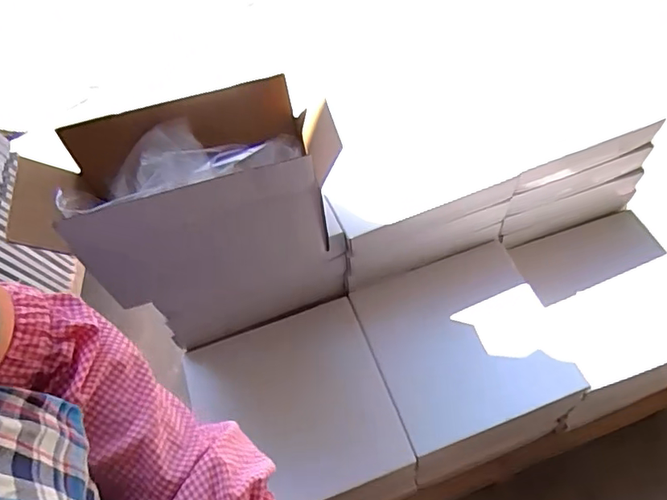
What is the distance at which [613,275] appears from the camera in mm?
1017

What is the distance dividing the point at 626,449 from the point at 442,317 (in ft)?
2.56

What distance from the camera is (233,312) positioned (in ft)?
2.99

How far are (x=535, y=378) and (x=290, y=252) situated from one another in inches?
18.23

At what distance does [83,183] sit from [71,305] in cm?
47.4

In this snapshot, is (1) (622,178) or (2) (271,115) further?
(1) (622,178)

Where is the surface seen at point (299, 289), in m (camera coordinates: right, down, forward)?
(-0.058, 0.068, 0.913)

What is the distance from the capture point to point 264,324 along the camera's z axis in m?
0.96

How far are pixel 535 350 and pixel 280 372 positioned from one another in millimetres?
447

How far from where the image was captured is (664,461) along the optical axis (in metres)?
1.29

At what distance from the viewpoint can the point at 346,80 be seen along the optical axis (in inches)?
29.48

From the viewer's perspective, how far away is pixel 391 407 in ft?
2.87

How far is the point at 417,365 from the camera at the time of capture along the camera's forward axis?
90.8cm

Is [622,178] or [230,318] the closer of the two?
[230,318]

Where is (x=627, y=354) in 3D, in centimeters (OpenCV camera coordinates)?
(53.9, 19.1, 96.2)

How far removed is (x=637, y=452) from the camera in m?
1.32

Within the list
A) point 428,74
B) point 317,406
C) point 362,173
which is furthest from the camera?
point 362,173

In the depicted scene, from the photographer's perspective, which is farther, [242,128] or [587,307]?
[587,307]

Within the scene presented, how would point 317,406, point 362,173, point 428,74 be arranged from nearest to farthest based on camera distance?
point 428,74, point 317,406, point 362,173

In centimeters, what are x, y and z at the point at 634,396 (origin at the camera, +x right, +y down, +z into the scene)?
(63.2, 30.8, 110.2)

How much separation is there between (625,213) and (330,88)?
0.74 meters

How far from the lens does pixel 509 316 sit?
3.073 feet

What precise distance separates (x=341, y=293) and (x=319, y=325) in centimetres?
7.0
